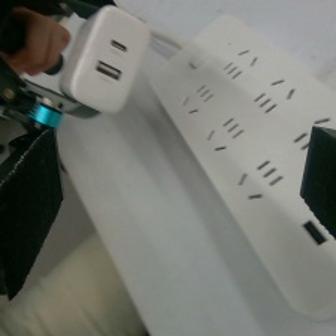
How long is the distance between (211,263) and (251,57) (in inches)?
5.66

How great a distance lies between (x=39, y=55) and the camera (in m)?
0.25

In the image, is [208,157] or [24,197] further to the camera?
[208,157]

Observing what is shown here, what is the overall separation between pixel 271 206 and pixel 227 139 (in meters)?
0.06

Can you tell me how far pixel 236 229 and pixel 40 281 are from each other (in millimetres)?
333

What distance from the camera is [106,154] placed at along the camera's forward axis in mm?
317

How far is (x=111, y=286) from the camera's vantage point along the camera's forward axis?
1.271 ft

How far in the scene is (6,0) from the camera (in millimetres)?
193

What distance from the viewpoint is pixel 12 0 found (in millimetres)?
193

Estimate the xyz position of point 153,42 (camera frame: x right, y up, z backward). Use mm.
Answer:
(-17, 139, -357)

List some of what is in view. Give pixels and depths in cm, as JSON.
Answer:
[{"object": "power strip", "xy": [259, 156], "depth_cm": 19.3}]

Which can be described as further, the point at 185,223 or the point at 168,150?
the point at 168,150

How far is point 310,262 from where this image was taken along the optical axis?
15.4 cm

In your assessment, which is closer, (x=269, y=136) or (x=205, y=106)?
(x=269, y=136)

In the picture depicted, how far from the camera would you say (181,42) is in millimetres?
305

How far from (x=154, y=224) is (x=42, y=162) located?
162mm

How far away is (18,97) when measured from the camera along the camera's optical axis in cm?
17.9

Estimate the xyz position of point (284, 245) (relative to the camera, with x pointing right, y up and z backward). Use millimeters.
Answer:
(57, -38, -163)
